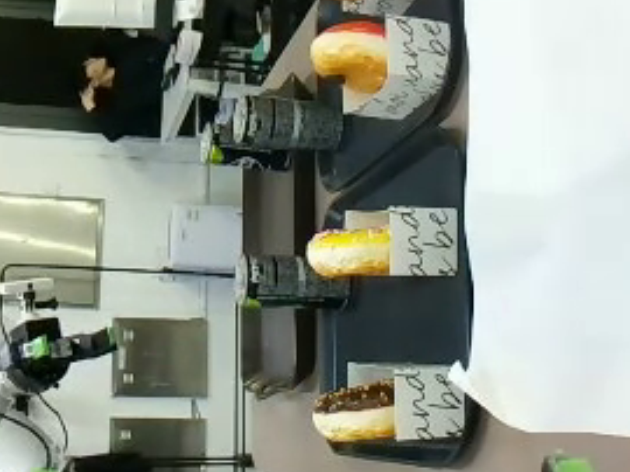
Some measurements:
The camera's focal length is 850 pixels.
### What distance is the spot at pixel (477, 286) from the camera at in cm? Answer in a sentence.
The estimated depth of the spot at pixel (477, 286) from the camera is 52 cm.

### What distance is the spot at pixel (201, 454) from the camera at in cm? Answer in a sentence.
The estimated depth of the spot at pixel (201, 454) from the camera is 416 cm.

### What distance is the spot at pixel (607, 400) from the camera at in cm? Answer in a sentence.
The estimated depth of the spot at pixel (607, 400) from the camera is 41 cm.

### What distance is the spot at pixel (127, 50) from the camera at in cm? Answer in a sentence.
The estimated depth of the spot at pixel (127, 50) from the camera is 424 cm.

